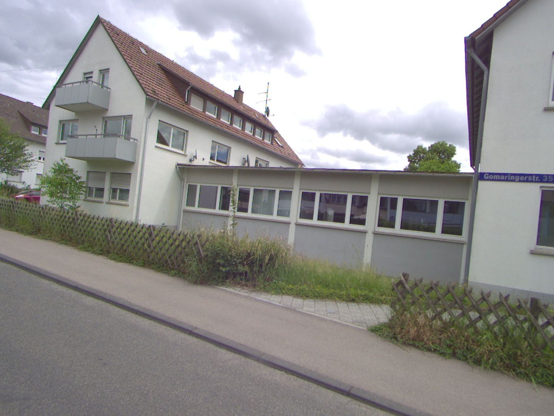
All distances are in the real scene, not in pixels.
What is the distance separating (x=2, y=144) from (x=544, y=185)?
4155 centimetres

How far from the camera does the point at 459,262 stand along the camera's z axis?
12353 millimetres

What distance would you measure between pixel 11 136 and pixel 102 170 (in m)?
25.7

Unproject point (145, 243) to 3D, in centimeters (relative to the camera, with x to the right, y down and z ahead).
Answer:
(-297, 76, 779)

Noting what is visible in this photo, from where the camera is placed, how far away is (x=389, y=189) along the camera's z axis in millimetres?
13863

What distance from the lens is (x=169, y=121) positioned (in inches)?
742

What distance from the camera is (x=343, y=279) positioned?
7.14 m

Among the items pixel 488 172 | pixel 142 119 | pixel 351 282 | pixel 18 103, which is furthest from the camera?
pixel 18 103

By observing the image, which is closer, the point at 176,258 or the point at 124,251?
the point at 176,258

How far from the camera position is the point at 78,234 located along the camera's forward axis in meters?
9.03

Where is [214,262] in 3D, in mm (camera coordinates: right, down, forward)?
(-1223, 1037, 6698)

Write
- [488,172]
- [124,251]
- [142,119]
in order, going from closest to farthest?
[124,251]
[488,172]
[142,119]

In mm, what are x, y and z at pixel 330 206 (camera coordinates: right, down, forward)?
(4553, -136, 28571)

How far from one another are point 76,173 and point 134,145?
5.30 metres

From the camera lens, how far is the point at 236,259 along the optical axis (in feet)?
22.1

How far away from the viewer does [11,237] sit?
360 inches

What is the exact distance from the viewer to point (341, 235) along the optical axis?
581 inches

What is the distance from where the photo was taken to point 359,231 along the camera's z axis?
14.4m

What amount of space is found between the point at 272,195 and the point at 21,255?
37.3 feet

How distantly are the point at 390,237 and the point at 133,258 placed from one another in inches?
387

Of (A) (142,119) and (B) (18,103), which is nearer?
(A) (142,119)

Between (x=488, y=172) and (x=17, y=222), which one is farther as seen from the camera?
(x=17, y=222)

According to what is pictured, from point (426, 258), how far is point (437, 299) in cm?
702
